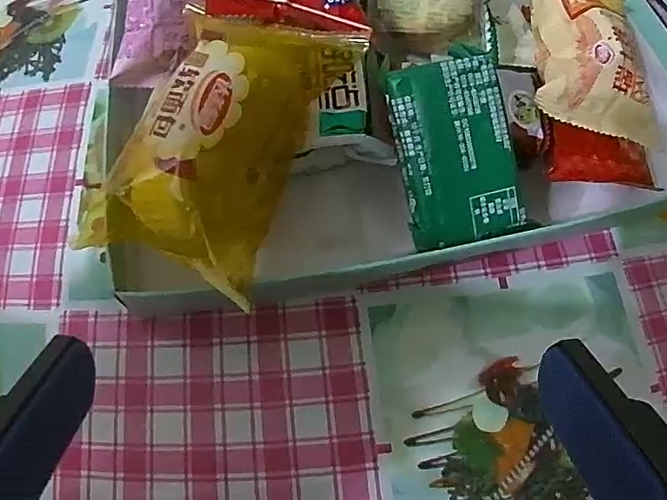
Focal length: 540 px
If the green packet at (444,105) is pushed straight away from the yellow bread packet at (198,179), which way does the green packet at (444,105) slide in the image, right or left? right
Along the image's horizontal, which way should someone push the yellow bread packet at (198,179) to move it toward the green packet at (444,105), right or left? right
